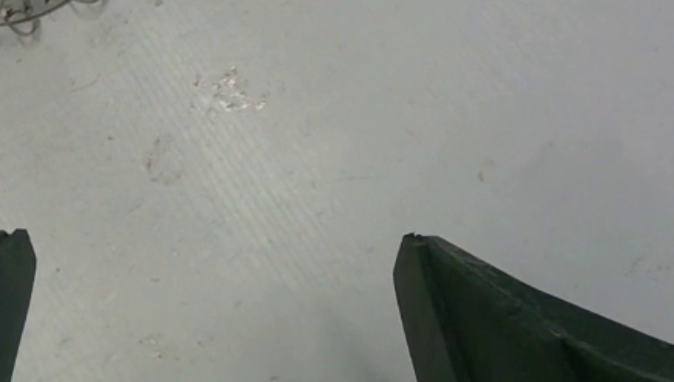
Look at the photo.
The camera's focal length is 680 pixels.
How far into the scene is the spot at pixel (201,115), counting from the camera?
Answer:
32.7 cm
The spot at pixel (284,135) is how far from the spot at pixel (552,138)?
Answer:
12.8 cm
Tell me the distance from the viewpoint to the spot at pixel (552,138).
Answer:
34.2 cm
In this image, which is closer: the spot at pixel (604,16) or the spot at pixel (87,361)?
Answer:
the spot at pixel (87,361)
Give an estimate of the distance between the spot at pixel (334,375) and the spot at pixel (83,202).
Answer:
14.4 cm
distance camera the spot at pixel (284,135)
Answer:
33.0 cm
